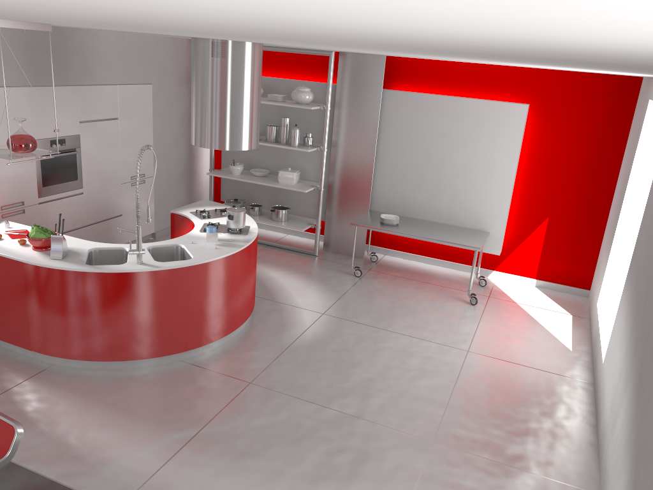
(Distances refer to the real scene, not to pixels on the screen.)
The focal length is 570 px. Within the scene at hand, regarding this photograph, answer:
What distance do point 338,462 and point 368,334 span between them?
6.24 feet

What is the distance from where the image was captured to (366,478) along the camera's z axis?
11.9 ft

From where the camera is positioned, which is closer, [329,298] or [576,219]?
[329,298]

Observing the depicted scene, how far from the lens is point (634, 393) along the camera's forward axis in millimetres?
3329

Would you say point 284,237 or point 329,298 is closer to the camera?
point 329,298

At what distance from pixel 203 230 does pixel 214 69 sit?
4.80 feet

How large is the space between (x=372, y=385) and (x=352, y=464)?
100 centimetres

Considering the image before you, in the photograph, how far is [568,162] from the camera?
662 cm

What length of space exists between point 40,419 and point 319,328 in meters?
2.55

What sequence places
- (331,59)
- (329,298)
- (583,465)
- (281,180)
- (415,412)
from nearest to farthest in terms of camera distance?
(583,465)
(415,412)
(329,298)
(331,59)
(281,180)

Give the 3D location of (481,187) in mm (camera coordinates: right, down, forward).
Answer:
(1864, -693, 6789)

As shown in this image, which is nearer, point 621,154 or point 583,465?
point 583,465

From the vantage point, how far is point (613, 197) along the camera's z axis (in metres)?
6.50

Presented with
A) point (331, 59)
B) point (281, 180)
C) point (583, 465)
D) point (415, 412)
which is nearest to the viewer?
point (583, 465)

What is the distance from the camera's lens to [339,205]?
24.6 feet

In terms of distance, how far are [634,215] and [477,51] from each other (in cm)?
456

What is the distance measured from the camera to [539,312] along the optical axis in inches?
250

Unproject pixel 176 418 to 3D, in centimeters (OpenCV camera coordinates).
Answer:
(-108, 124, 406)

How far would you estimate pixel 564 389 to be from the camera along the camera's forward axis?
486cm

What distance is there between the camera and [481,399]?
462 cm

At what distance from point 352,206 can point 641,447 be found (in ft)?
16.2

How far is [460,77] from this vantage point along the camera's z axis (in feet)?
22.4

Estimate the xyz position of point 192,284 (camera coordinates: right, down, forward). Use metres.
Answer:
(-1.09, 0.32, 4.60)
